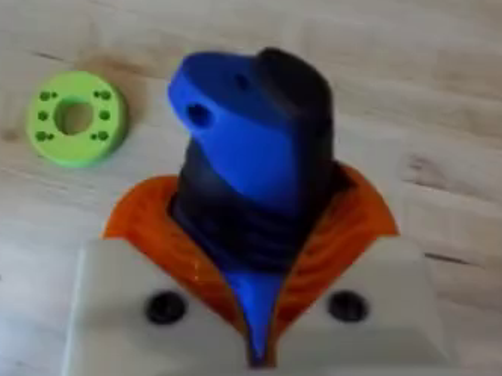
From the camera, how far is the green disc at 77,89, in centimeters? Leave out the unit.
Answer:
52.8
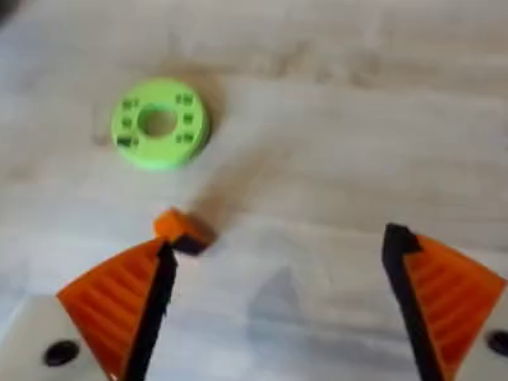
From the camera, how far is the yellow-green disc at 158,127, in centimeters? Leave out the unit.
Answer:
44.6
